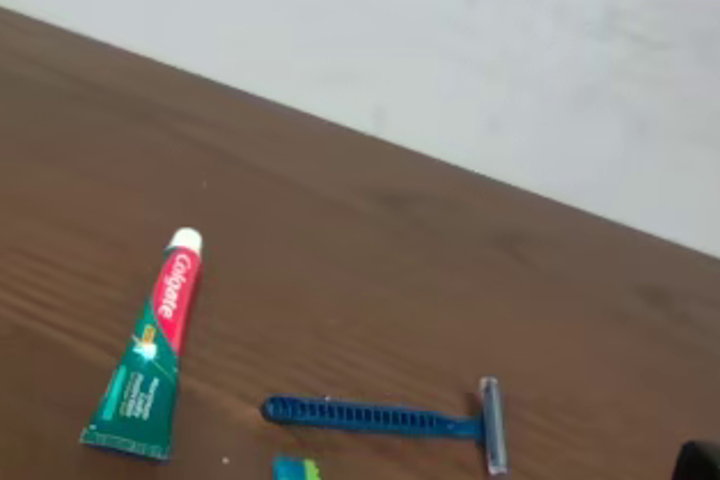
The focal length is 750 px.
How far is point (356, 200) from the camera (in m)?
0.525
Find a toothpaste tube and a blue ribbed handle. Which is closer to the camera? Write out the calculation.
Toothpaste tube: pixel (131, 426), depth ≈ 29.7 cm
Blue ribbed handle: pixel (333, 414), depth ≈ 33.7 cm
Compare the depths: 29.7 < 33.7
Answer: toothpaste tube
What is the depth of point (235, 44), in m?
0.620
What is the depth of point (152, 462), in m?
0.296
